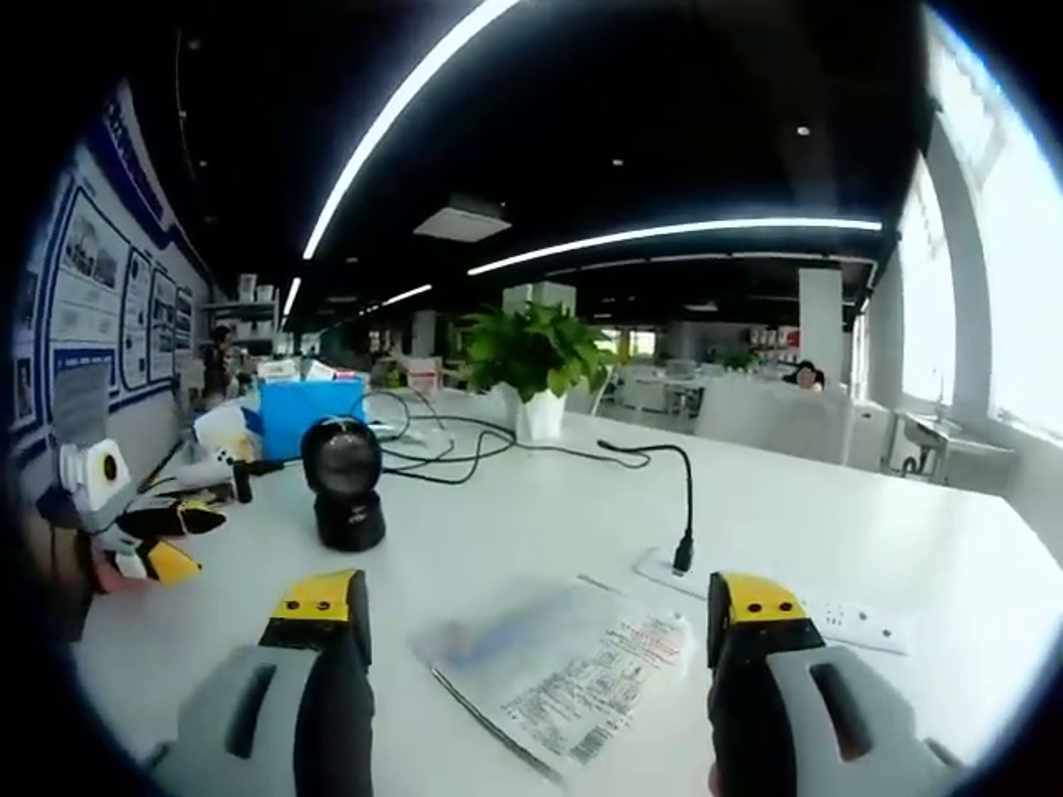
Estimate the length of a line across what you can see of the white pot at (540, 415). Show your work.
Actual span ≈ 10.4 cm
Edge pixels: (517, 416), (562, 416)
Span in the image = 562 - 517 = 45 px
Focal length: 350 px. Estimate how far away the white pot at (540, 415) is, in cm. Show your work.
Distance = focal length * actual span / span in the image = 350 * 10.4 / 45 = 80.9 cm
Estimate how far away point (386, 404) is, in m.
1.18
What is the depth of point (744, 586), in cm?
8.5
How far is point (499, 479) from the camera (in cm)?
55.4
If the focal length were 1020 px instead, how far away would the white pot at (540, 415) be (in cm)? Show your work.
Distance = focal length * actual span / span in the image = 1020 * 10.4 / 45 = 235.7 cm
